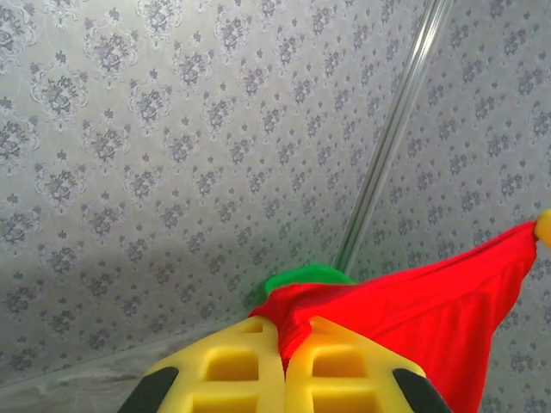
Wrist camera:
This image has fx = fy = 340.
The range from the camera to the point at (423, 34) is 31 inches.
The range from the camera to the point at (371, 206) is 37 inches.
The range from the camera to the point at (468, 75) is 29 inches.
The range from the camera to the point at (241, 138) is 25 inches.
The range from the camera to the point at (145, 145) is 21 inches.
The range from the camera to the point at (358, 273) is 39 inches.
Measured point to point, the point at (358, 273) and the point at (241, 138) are 23 inches apart.
